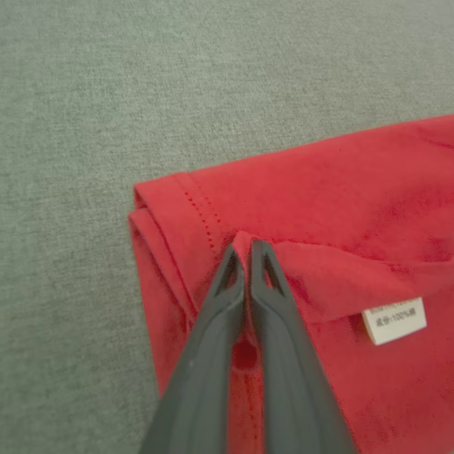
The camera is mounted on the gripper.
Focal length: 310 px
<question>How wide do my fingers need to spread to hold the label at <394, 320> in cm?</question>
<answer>1.2 cm</answer>
